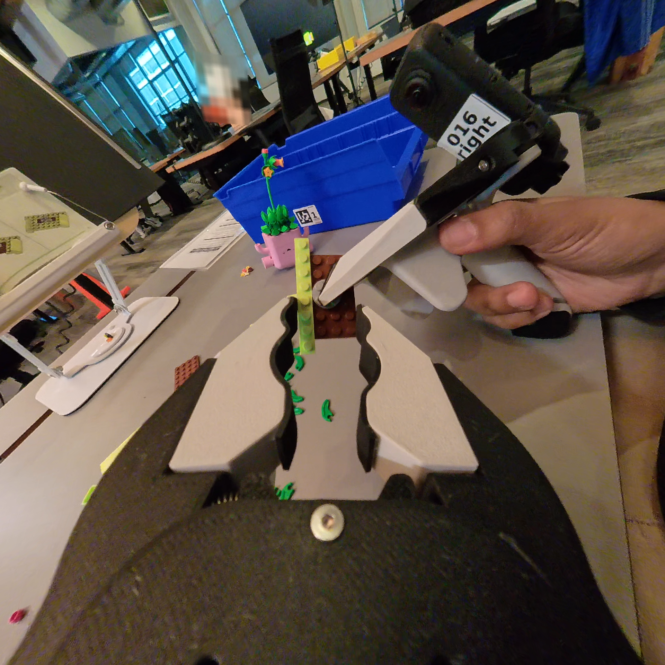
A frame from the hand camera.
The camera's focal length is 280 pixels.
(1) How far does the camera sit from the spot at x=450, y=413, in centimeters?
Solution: 7.6 centimeters
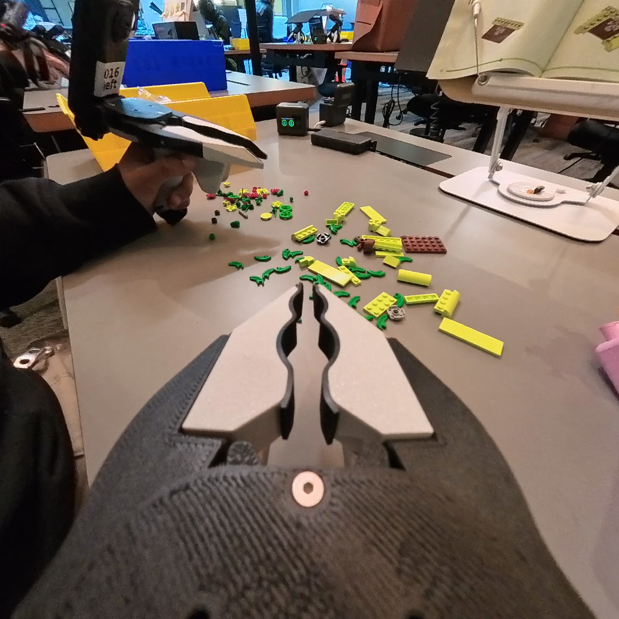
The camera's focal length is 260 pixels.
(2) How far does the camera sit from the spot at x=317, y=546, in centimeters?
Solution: 4.3 centimeters
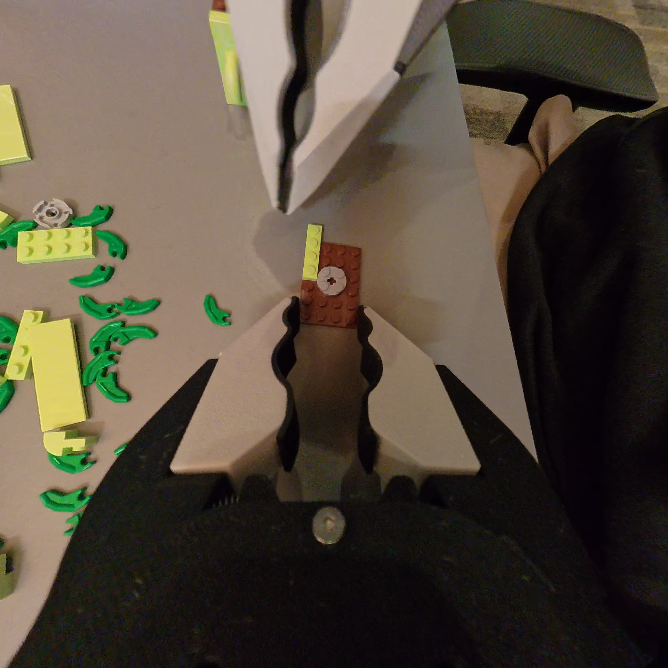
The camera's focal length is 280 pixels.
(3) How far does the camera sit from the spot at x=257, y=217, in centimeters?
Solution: 16.1 centimeters
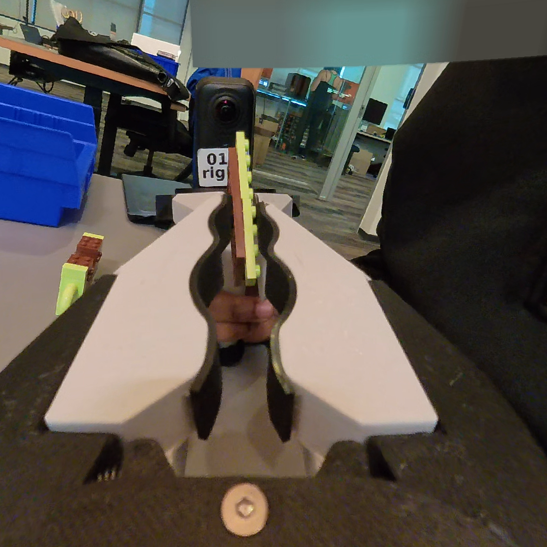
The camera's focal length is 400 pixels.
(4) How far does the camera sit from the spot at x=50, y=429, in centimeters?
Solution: 6.4 centimeters
